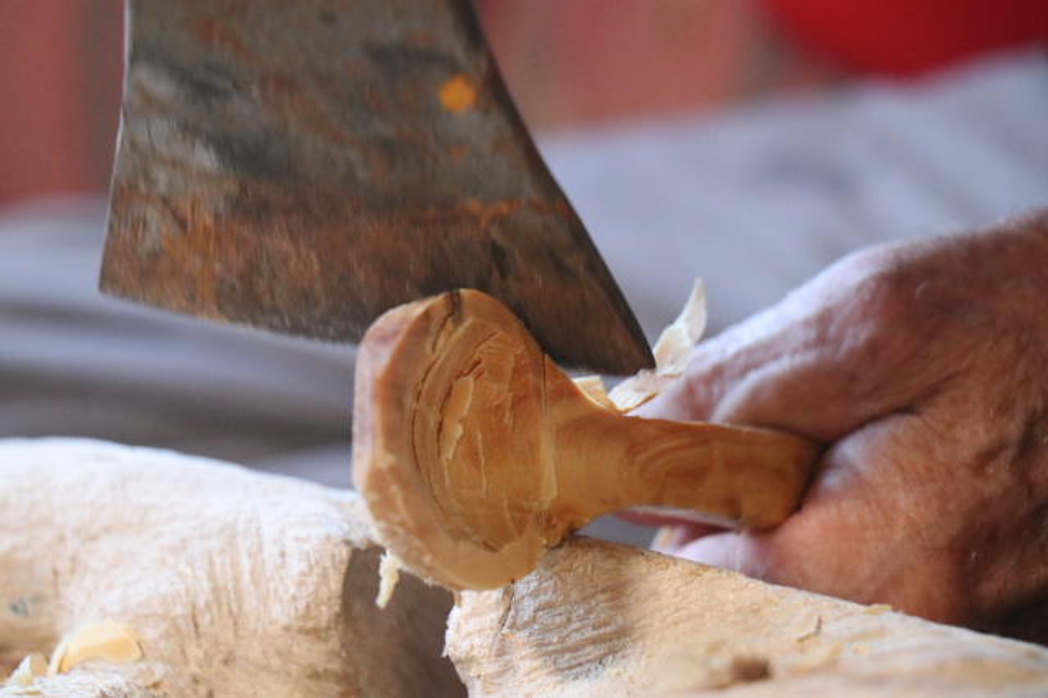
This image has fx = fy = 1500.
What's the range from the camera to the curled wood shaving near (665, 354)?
Estimated at 37.4 cm.
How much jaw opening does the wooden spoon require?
About 5.6 cm.
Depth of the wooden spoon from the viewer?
34.2 cm or so.
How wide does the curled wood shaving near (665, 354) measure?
0.9 cm wide.
